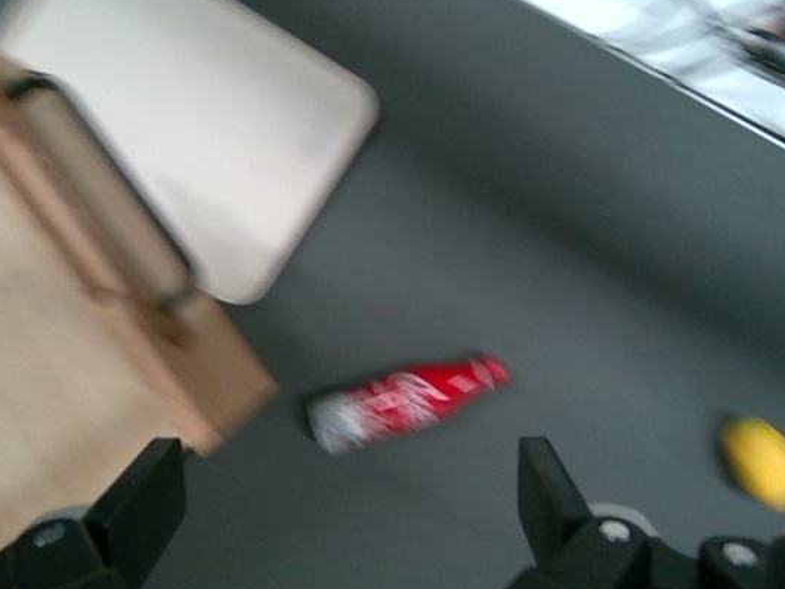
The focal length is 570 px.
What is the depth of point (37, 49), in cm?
59.7
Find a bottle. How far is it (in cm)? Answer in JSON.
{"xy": [404, 398], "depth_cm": 55.7}
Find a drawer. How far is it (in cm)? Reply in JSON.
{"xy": [5, 296], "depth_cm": 34.5}
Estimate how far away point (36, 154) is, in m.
0.247
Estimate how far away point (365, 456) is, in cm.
59.3
